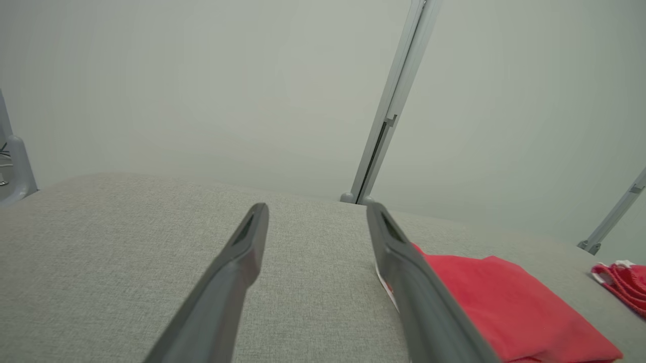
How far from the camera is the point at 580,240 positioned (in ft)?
3.174

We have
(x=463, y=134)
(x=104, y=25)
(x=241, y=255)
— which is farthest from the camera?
(x=463, y=134)

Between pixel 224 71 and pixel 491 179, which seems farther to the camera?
pixel 491 179

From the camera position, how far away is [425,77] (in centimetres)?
64.2

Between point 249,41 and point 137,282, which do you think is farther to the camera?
point 249,41

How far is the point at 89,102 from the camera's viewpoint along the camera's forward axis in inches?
23.27

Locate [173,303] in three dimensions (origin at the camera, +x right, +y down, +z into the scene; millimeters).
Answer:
(-124, 91, 201)

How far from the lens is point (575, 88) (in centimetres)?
67.9

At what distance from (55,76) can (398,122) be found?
88.0 cm

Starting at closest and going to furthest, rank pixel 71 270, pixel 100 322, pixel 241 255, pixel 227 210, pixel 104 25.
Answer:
1. pixel 241 255
2. pixel 100 322
3. pixel 71 270
4. pixel 227 210
5. pixel 104 25

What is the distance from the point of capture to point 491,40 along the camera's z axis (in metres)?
0.609

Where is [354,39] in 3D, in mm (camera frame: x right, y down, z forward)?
(77, -379, 587)

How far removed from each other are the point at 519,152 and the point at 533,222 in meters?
0.328

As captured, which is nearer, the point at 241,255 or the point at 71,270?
the point at 241,255

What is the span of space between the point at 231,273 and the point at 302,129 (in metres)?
0.642

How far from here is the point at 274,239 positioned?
29.9 centimetres

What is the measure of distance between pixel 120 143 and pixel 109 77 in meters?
0.169

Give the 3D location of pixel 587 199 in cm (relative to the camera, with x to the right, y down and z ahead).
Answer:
(99.0, 1.6, 87.2)

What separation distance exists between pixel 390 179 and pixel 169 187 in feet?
1.985

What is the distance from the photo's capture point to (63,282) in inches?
7.65

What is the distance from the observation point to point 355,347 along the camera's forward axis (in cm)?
20.2

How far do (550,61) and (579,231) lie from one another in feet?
2.380

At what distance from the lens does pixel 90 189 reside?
1.062ft
